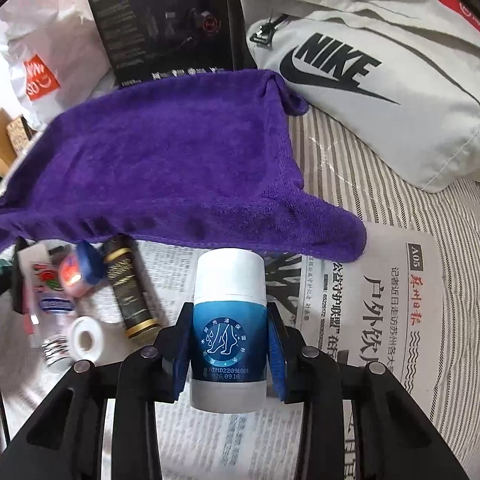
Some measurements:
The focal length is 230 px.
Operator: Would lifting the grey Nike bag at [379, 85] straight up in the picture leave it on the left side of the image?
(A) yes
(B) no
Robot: B
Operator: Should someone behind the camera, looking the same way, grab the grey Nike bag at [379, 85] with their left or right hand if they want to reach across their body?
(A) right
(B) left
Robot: B
